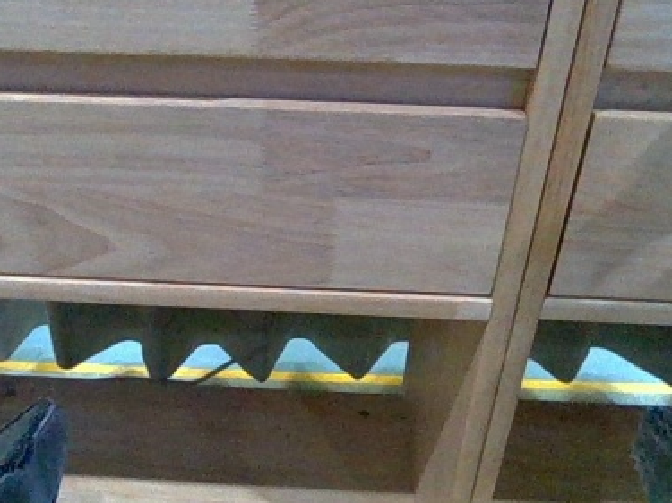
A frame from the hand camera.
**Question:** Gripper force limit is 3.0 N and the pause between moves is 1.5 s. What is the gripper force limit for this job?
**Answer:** 3.0 N

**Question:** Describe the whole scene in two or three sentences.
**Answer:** Light wooden furniture with flat panels that look like drawer fronts fills most of the view, with an upright divider towards the right. Below the panels is an open gap with a dark, wavy-edged material hanging at the back, and a pale blue area with a yellow stripe shows beneath it. Dark gripper tips are partly visible at the lower left and right edges.

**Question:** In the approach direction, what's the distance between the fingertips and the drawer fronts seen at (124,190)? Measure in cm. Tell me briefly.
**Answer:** Approximately 35 cm.

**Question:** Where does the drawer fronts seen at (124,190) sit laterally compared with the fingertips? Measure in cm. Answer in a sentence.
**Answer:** That's 11 cm to the left.

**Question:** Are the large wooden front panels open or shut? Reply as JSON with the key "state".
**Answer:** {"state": "shut"}

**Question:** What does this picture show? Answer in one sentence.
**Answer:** It shows a close view of a light wooden unit with flat front panels and an open space beneath them.

